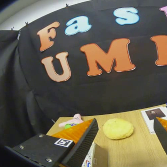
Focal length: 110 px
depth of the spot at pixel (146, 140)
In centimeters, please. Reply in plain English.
From the look of it, the spot at pixel (146, 140) is 42 centimeters from the camera.
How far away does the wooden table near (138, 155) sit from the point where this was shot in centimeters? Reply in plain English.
The camera depth at the wooden table near (138, 155) is 35 centimeters.
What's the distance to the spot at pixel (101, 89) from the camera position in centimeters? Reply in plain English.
From the lens, the spot at pixel (101, 89) is about 84 centimeters away.
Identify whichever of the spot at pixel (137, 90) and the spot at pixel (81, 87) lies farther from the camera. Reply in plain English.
Out of the spot at pixel (137, 90) and the spot at pixel (81, 87), the one further from the camera is the spot at pixel (81, 87).
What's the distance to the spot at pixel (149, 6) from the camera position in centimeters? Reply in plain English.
In this image, the depth of the spot at pixel (149, 6) is roughly 53 centimeters.
